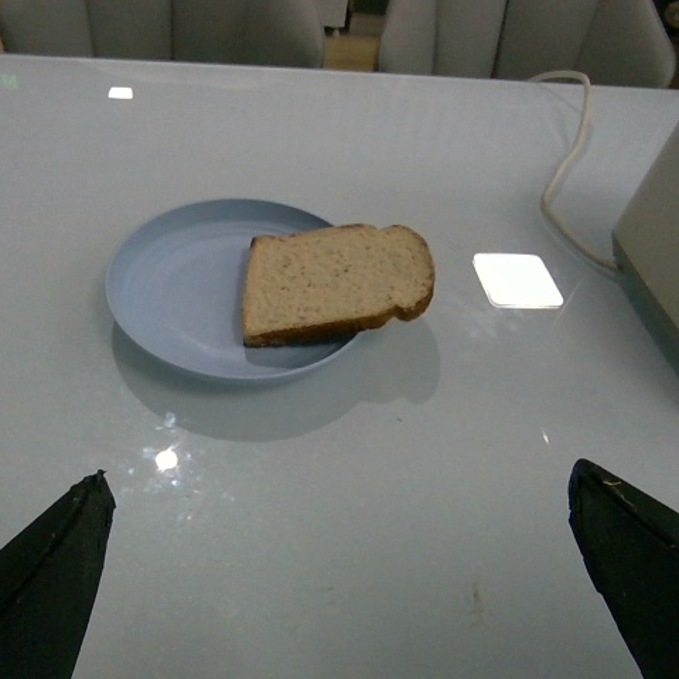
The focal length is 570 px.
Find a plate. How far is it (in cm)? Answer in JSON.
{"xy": [177, 272], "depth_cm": 45.1}
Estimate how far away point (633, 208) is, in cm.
46.8
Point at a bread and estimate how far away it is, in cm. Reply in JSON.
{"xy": [331, 282], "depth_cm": 40.4}
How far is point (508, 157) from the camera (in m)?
0.629
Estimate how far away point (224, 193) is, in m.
0.540
